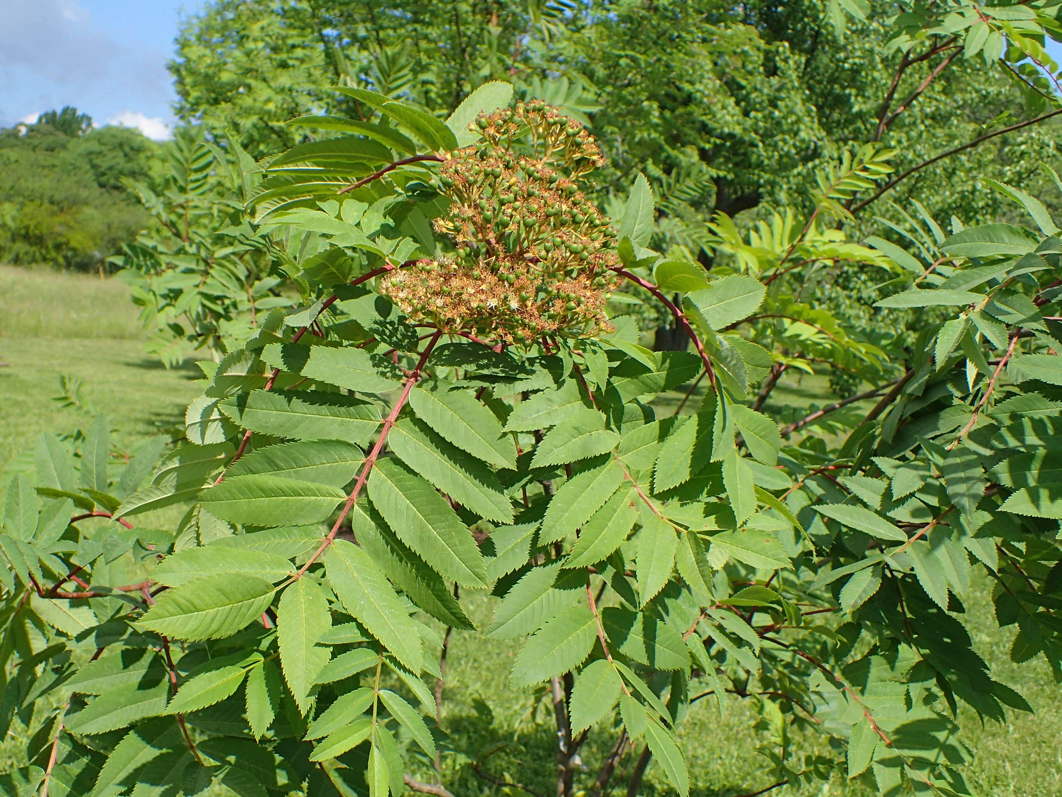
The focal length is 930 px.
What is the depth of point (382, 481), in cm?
34.5
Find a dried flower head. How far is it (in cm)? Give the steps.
Location: (516, 235)
Edge pixels: (489, 337), (554, 110)
Size in pixels = sqrt((554 - 489)^2 + (337 - 110)^2) = 236 px
Physical size: about 8.9 cm
Distance = focal length * physical size / size in pixels = 930 * 8.9 / 236 = 35.1 cm
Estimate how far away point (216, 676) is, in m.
0.337
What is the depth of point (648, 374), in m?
0.388
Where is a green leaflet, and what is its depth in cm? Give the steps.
Location: (305, 416)
Edge pixels: (222, 409), (379, 420)
Size in pixels = sqrt((379 - 222)^2 + (420 - 409)^2) = 157 px
Physical size: about 6.1 cm
Distance = focal length * physical size / size in pixels = 930 * 6.1 / 157 = 36.1 cm
